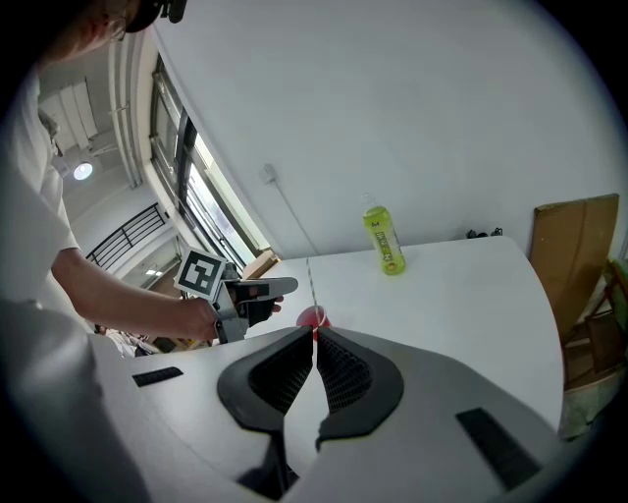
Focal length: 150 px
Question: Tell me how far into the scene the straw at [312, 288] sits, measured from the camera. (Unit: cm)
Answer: 54.4 centimeters from the camera.

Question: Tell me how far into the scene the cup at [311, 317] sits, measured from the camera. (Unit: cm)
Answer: 29.9 centimeters from the camera.

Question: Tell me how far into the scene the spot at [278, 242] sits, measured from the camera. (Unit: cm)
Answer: 102.5 centimeters from the camera.

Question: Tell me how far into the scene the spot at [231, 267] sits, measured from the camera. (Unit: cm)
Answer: 24.0 centimeters from the camera.

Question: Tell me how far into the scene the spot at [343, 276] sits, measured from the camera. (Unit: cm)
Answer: 49.9 centimeters from the camera.

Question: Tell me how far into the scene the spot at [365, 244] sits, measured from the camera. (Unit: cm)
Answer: 68.3 centimeters from the camera.

